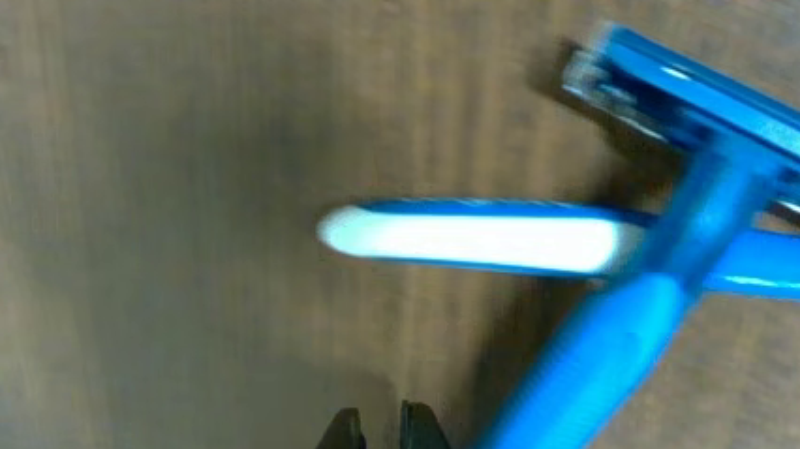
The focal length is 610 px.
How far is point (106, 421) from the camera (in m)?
0.154
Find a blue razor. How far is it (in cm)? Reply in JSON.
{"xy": [770, 156], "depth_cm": 7.3}
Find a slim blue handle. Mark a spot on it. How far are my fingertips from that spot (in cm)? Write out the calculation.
Where the fingertips would meet: pixel (364, 441), depth ≈ 9.5 cm
Slim blue handle: pixel (603, 350), depth ≈ 8.1 cm
Forward = object depth - fingertip depth = 8.1 - 9.5 = -1.4 cm
Right of the fingertips ≈ 3.2 cm
Down from the fingertips ≈ -1.7 cm
Total distance = √(forward² + right² + down²) = √((-1.4)² + 3.2² + (-1.7)²) = 3.9 cm
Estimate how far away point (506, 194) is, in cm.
9.7
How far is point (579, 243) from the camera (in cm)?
8.3
